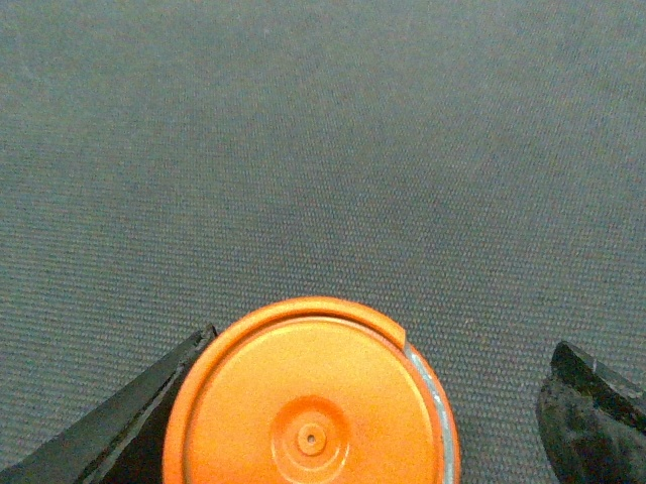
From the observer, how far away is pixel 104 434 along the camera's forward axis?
64 millimetres

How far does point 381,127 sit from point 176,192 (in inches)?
4.11

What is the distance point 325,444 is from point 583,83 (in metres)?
0.233

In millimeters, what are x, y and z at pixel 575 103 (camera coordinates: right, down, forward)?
(126, -76, 206)

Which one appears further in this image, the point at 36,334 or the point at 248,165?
the point at 248,165

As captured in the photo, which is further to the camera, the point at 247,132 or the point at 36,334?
the point at 247,132

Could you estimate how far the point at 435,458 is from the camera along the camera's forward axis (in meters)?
0.068

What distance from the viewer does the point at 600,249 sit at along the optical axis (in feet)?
0.536

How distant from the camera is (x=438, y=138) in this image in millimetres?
197

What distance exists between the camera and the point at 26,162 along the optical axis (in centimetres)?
20.6

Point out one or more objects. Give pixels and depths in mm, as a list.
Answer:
- orange cap [312, 404]: 70 mm

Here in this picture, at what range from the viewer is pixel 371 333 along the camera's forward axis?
2.95 inches

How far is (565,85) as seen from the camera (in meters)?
0.213

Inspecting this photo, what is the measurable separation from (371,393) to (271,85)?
0.648 feet

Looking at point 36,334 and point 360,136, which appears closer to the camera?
point 36,334

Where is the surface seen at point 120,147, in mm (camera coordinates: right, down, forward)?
(-107, -54, 207)

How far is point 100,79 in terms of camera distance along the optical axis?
0.776ft

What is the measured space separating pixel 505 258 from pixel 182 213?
141 millimetres
